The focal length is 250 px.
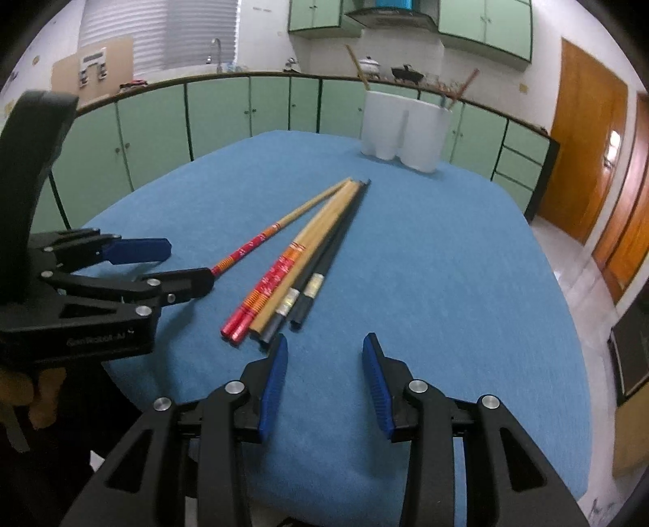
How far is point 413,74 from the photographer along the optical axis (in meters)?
1.523

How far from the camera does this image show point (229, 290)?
0.507 feet

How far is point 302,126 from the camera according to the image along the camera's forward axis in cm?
195.4

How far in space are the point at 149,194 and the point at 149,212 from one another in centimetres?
6.8

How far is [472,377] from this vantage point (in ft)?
0.383

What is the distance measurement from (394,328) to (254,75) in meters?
1.885

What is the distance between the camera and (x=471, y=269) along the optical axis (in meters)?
0.189

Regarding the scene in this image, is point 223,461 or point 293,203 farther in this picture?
point 293,203

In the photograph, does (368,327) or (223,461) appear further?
(368,327)

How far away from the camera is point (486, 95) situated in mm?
1463

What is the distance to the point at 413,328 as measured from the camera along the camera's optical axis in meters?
0.142

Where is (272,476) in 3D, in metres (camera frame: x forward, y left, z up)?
(0.079, 0.022, -0.085)

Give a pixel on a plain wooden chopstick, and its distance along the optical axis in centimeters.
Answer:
(300, 260), 17.3 centimeters

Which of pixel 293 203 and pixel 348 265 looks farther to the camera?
pixel 293 203

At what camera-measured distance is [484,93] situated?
1465 millimetres

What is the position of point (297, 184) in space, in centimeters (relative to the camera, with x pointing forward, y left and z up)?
(28.4, 3.3, 10.9)

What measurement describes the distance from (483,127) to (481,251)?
188.0cm

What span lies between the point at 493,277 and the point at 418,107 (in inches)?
11.79
